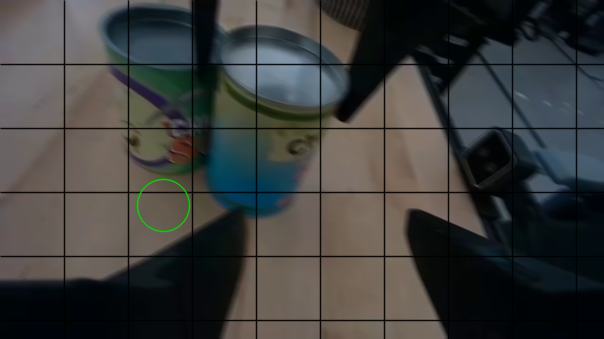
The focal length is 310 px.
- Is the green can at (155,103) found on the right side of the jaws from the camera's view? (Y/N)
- N
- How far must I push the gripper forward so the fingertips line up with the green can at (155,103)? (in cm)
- 6.8 centimetres in the pointing direction.
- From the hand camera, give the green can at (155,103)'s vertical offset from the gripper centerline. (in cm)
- I'd say 3.4 centimetres up.
